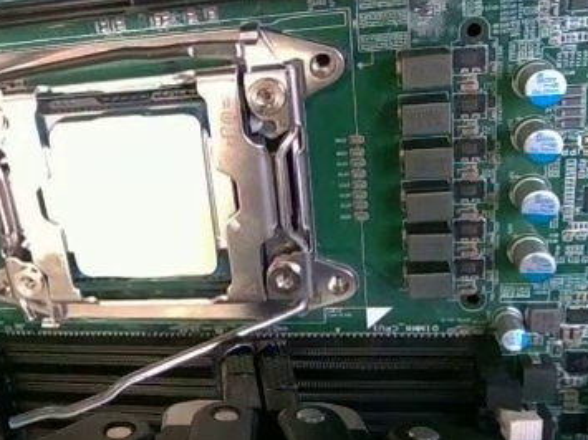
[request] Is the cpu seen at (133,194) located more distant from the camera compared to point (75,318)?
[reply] no
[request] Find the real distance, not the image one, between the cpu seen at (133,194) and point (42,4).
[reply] roughly 50 millimetres
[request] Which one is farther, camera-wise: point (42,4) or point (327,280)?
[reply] point (327,280)
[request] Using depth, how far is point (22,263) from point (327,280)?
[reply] roughly 82 millimetres
